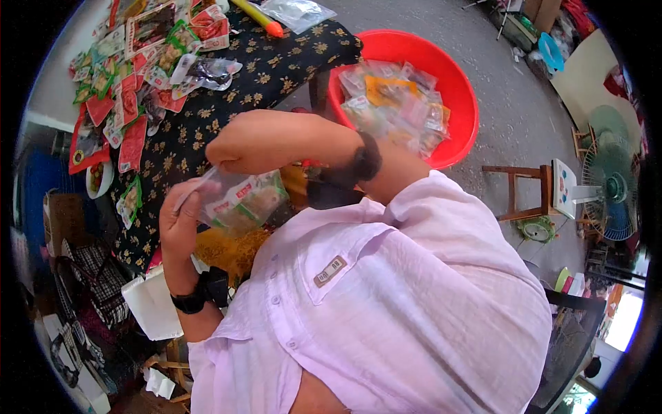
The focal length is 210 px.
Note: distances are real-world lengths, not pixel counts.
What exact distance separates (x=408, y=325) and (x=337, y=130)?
17.6cm

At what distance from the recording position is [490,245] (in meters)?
0.13

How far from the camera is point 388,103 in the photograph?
0.78 metres

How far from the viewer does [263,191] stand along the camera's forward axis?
0.30 meters

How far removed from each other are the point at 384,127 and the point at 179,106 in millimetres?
683

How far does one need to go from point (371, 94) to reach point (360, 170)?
2.327 ft

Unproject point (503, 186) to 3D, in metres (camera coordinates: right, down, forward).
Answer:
(0.979, -0.120, 0.908)

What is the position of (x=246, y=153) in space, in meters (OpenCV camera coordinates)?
(-0.076, -0.048, 0.172)

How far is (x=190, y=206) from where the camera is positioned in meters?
0.19

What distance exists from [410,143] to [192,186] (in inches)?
30.64

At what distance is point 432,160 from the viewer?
30.39 inches

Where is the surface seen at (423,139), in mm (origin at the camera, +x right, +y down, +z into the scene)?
(383, -287, 797)

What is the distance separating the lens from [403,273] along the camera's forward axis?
0.529 feet

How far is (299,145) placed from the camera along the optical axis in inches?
6.85

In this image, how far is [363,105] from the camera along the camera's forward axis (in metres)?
0.77

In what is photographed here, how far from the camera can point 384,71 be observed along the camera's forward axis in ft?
2.59

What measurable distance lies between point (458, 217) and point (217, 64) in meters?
0.51
